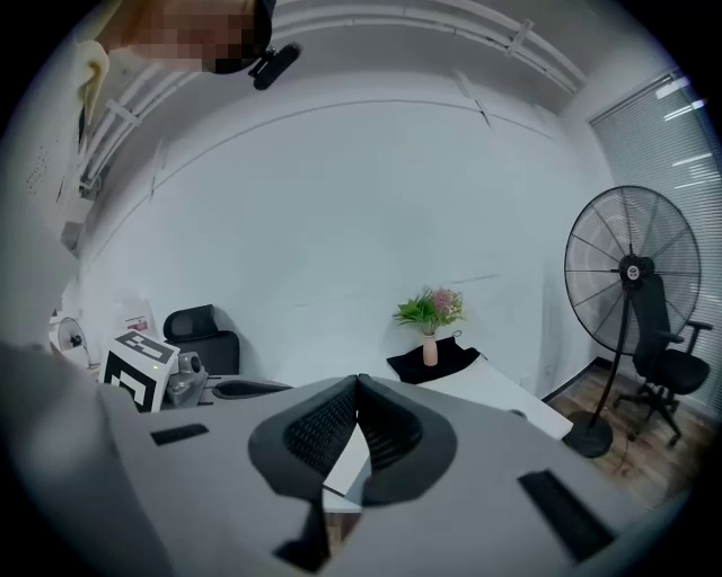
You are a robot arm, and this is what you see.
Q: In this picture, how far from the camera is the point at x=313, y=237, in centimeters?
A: 70.3
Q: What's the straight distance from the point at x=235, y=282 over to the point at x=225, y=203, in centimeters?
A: 42.4
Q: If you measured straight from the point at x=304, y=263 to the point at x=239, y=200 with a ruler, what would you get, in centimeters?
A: 49.1
